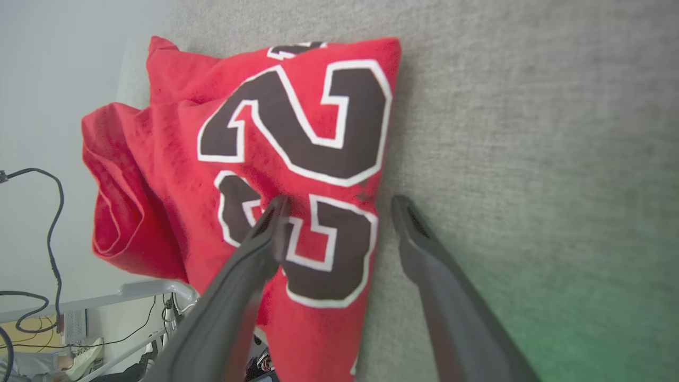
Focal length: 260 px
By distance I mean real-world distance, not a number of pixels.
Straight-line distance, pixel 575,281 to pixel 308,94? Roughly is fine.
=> 10 centimetres
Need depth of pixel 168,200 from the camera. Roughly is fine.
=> 15 centimetres
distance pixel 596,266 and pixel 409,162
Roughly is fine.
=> 6 centimetres
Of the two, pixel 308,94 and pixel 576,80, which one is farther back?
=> pixel 308,94
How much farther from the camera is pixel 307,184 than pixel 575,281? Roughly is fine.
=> 3 centimetres
